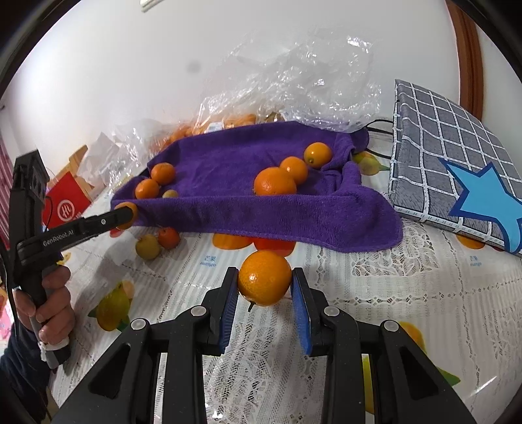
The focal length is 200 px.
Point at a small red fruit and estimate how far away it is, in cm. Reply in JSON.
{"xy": [169, 237], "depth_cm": 19.0}
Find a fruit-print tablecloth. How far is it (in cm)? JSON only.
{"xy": [359, 294], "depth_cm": 12.4}
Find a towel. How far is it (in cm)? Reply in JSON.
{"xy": [228, 170], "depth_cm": 28.6}
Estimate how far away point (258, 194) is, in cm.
18.1
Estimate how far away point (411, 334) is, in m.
0.091
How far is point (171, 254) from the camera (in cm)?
19.3
